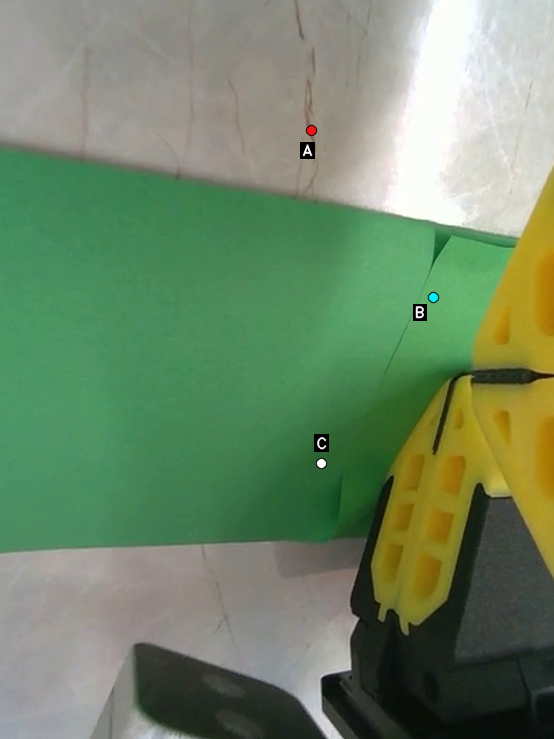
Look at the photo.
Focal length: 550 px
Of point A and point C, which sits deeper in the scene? point C
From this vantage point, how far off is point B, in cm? 13.4
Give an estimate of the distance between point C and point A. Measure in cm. 8.6
